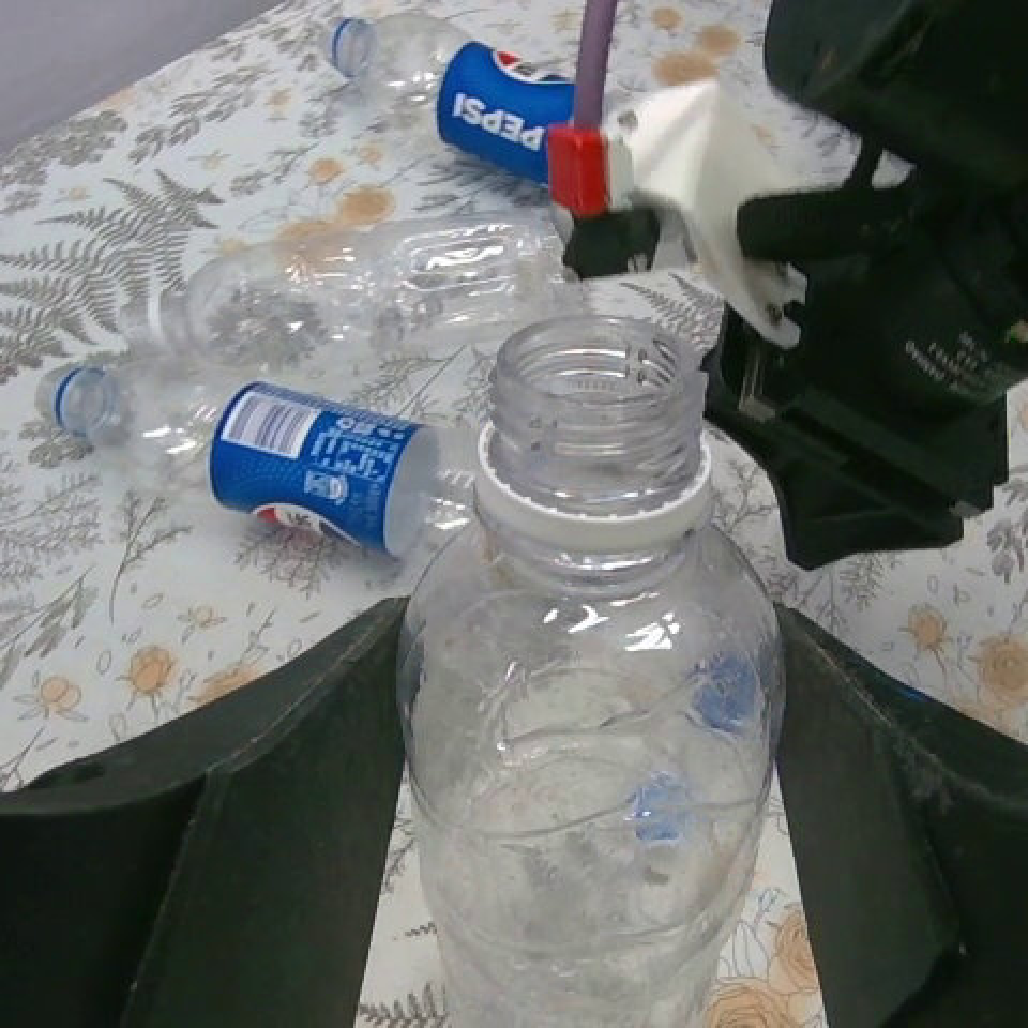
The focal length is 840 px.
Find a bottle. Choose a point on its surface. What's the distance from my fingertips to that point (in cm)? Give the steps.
Where the fingertips would meet: pixel (592, 623), depth ≈ 14.9 cm
Bottle: pixel (290, 459), depth ≈ 33.2 cm
Ahead = object depth - fingertip depth = 33.2 - 14.9 = 18.3 cm
Right of the fingertips ≈ -12.1 cm
Down from the fingertips ≈ -4.3 cm
Total distance = √(ahead² + right² + down²) = √(18.3² + (-12.1)² + (-4.3)²) = 22.4 cm
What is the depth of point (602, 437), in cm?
10.2
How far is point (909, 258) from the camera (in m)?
0.215
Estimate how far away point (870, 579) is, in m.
0.383
